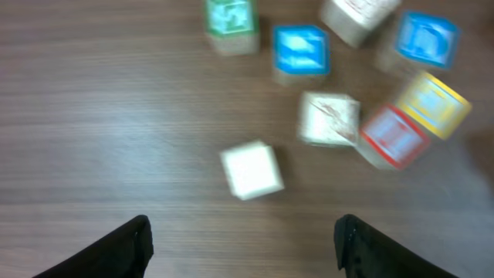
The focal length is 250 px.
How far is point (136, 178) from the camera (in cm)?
20.7
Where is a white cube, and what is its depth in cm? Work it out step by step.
Position in the image: (249, 161)
Endpoints: (244, 145), (259, 195)
Size in the image = √((259 - 244)² + (195 - 145)²) = 52 px
Physical size ≈ 3.5 cm
Distance = focal length · physical size / size in the image = 250 · 3.5 / 52 = 16.8 cm
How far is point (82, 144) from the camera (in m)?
0.21
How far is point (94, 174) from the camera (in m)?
0.21
